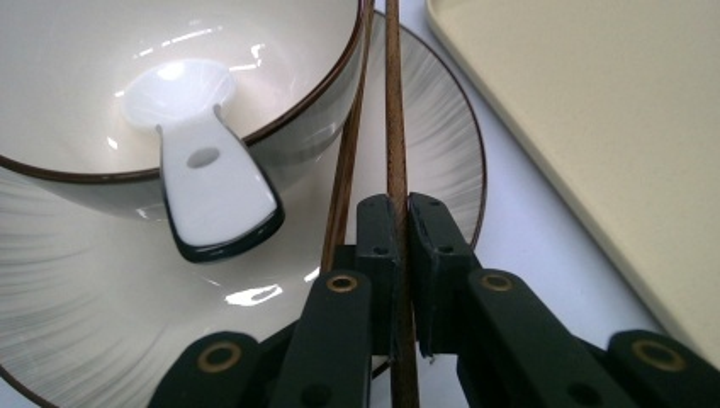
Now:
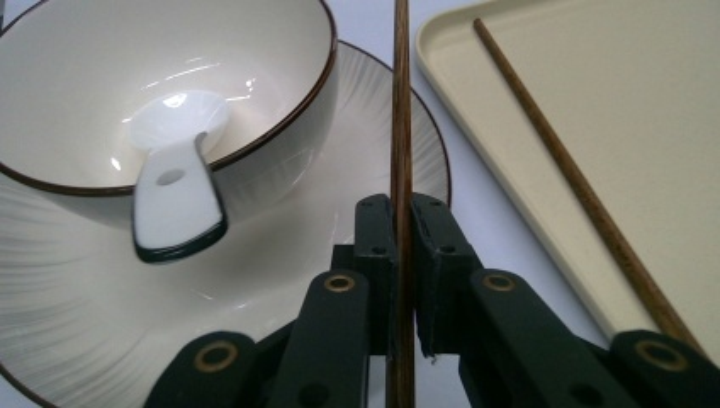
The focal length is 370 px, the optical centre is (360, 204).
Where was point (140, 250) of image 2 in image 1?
[183, 248]
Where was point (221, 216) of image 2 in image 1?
[275, 204]
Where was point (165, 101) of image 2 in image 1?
[160, 72]
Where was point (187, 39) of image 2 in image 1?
[182, 0]
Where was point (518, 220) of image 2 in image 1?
[548, 189]
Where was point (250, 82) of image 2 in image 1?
[255, 49]
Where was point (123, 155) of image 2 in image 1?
[119, 135]
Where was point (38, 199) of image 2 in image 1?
[27, 188]
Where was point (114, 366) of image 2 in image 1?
[135, 366]
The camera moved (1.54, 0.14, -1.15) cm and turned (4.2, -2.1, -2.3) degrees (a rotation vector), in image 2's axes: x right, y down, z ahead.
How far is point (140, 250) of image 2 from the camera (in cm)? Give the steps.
Same point in image 1: (183, 248)
Lens distortion: small
Without the rotation = (183, 248) rotated by (-4.2, 2.1, 2.3) degrees = (195, 268)
Parallax in x = 195 - 140 = 55 px
Pixels from centre = 195 - 360 = -165 px
Depth = (focal length * move right - pixels from centre * move ahead) / parallax = (370 * 1.54 - (-165) * (-1.15)) / 55 = (569.8 - 189.75) / 55 = 380.05 / 55 = 6.9 cm
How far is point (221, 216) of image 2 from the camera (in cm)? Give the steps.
Same point in image 1: (275, 204)
Lens distortion: small
Without the rotation = (275, 204) rotated by (-4.2, 2.1, 2.3) degrees = (289, 228)
Parallax in x = 289 - 221 = 68 px
Pixels from centre = 289 - 360 = -71 px
Depth = (focal length * move right - pixels from centre * move ahead) / parallax = (370 * 1.54 - (-71) * (-1.15)) / 68 = (569.8 - 81.65) / 68 = 488.15 / 68 = 7.2 cm
